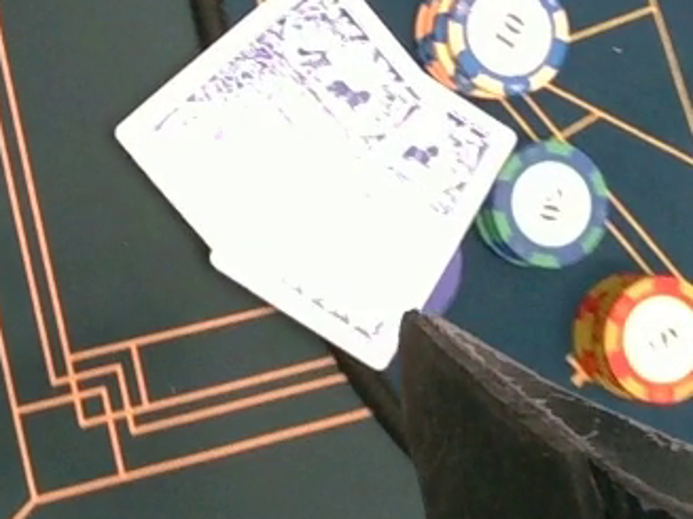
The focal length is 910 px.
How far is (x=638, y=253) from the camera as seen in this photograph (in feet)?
1.07

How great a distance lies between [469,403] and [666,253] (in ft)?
0.75

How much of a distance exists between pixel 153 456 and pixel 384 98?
13.3 centimetres

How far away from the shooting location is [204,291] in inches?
11.10

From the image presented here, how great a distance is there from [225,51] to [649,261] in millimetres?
160

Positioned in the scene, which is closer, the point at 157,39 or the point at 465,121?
the point at 157,39

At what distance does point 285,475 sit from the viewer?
0.964 feet

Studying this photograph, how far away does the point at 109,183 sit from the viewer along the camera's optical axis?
27.0 cm

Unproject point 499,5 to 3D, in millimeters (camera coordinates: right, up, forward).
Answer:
(46, 79, 291)

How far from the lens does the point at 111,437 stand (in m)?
0.28

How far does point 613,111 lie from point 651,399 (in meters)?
0.09

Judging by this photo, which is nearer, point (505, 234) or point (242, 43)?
point (242, 43)

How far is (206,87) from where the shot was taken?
272 mm

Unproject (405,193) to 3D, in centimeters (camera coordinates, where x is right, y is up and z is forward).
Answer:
(1.7, 2.1, 29.3)

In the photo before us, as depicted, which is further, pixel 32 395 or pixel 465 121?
pixel 465 121

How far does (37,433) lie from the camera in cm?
26.8

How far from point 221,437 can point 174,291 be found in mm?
48

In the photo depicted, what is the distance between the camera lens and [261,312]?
0.29 metres

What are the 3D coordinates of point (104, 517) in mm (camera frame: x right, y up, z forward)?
(-74, -79, 276)

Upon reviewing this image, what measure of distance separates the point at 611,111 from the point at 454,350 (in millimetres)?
215

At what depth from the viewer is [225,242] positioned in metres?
0.28
